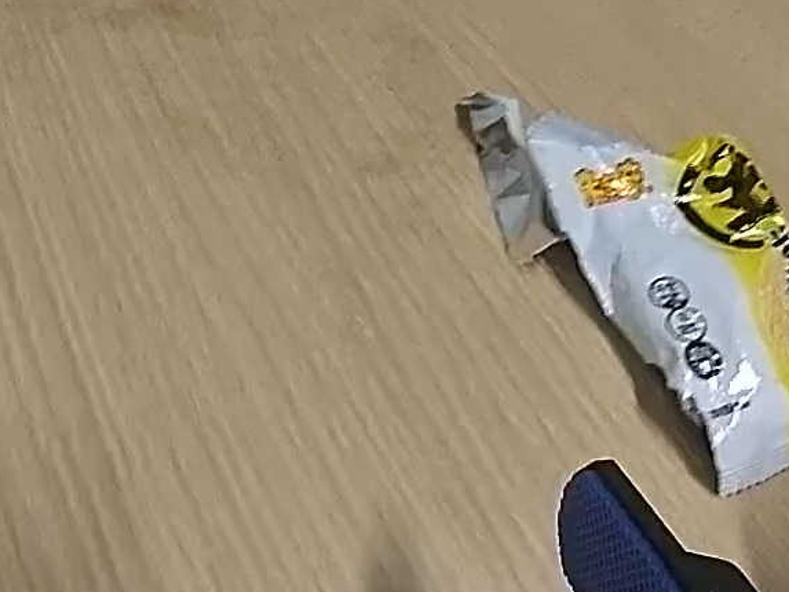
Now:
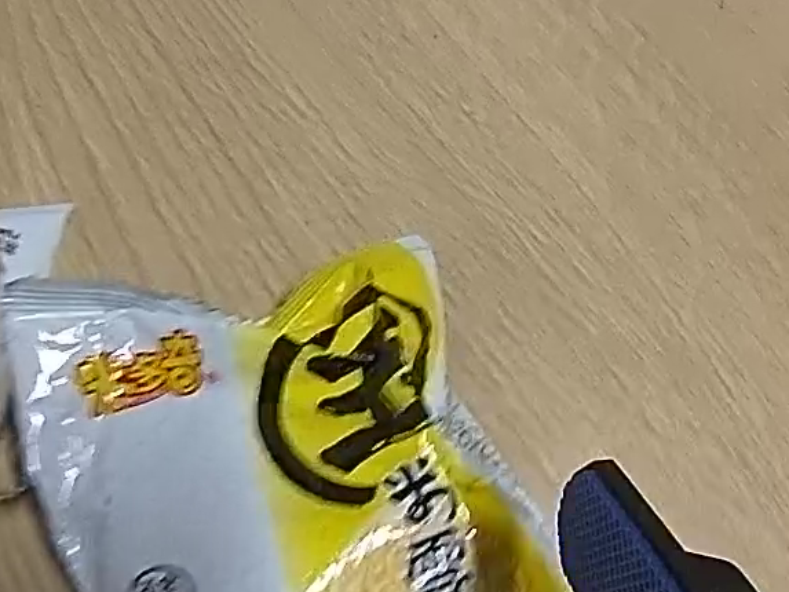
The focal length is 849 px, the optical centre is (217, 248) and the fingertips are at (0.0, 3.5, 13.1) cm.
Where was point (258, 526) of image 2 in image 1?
[708, 259]
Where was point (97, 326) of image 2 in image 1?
[581, 152]
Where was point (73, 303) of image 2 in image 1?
[564, 137]
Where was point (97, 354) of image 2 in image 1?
[584, 169]
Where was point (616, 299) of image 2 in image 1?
out of view
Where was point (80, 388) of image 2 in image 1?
[578, 188]
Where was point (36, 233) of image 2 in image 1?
[506, 106]
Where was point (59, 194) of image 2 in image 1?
[493, 97]
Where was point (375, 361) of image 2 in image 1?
[738, 181]
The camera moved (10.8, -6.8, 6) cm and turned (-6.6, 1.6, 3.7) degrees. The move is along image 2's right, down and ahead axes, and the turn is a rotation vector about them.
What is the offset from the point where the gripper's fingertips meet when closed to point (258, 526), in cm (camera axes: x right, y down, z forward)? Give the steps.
Same point in image 1: (708, 259)
Lens distortion: too large to triangulate
Depth ~ 12.3 cm
Right of the camera ~ 0.6 cm
Down from the camera ~ 4.2 cm
From the fingertips = (right, down, depth) - fingertips = (0.6, 4.2, 12.3) - (0.0, 3.5, 13.1) = (0.6, 0.7, -0.8) cm
Between the fingers? yes
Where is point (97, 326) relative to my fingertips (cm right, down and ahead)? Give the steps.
Same point in image 1: (581, 152)
Lens distortion: too large to triangulate
Depth ~ 14.4 cm
Right of the camera = (x - centre x) * depth / focal length = (97 - 217) * 14.4 / 849 = -2.0 cm
Down from the camera = (y - centre y) * depth / focal length = (326 - 248) * 14.4 / 849 = 1.3 cm
From the fingertips = (right, down, depth) - fingertips = (-2.0, 1.3, 14.4) - (0.0, 3.5, 13.1) = (-2.0, -2.2, 1.3) cm
Between the fingers? no
